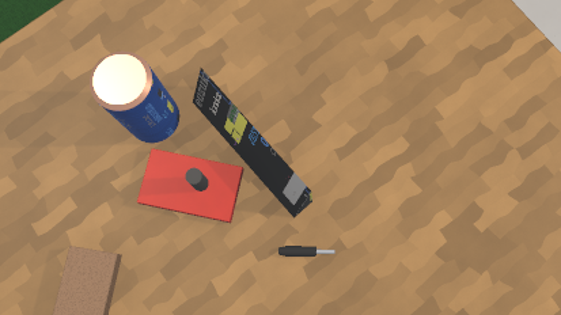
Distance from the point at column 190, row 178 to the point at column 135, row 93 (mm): 105
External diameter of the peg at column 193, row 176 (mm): 15
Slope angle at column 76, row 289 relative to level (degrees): 0
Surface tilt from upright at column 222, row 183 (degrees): 90
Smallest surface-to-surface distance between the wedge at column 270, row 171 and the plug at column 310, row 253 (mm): 28
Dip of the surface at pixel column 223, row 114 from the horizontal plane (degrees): 69
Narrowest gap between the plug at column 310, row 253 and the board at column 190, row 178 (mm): 53
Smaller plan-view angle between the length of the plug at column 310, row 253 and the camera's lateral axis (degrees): 1
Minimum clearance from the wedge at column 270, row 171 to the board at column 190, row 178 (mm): 5
